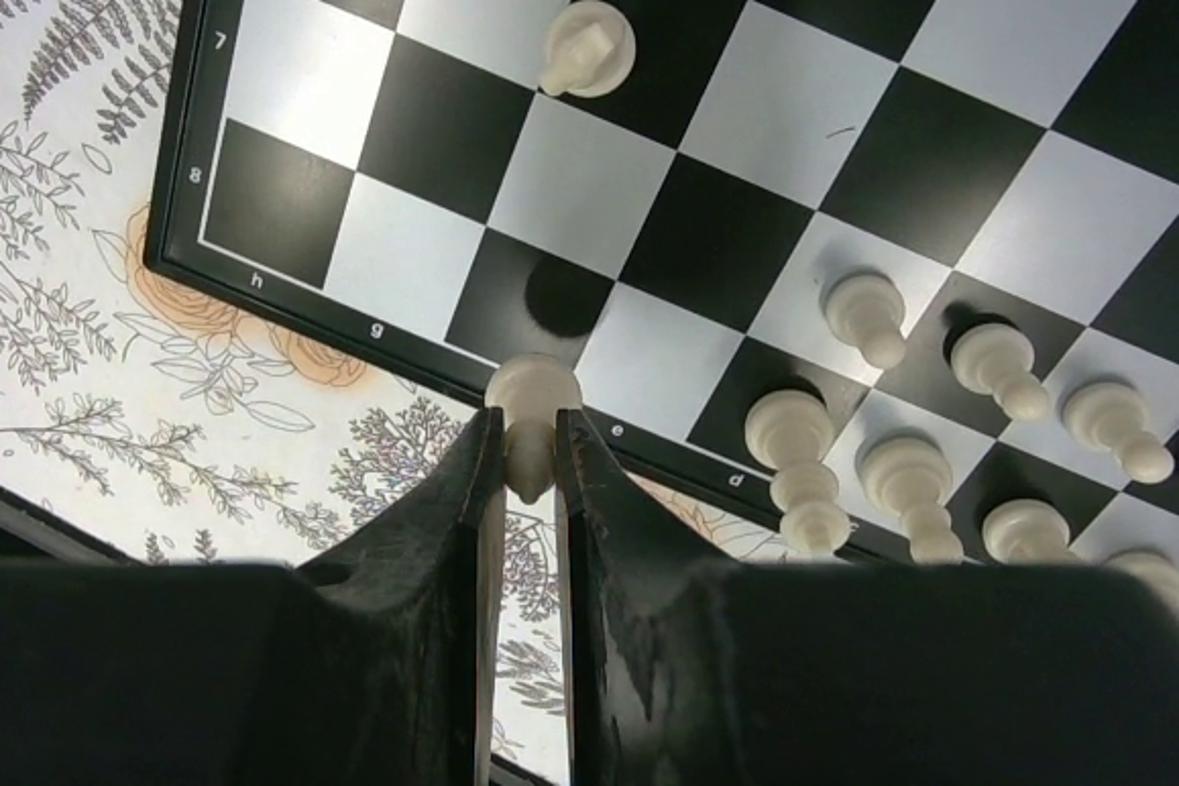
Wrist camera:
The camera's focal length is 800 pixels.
**Question:** one word, left or right: which side of the board seen at <905, 76> is the white pawn seen at <1108, 414> on in the picture?
**Answer:** right

**Question:** the move from the board seen at <905, 76> to the cream-white pawn seen at <990, 361> in camera left/right, up/down, forward/back? (in m)
**Answer:** right: 0.024, down: 0.055, forward: 0.013

**Question:** To get to the white pawn seen at <1108, 414>, what vertical direction in the photo does the board seen at <905, 76> need to move in?
**Answer:** down

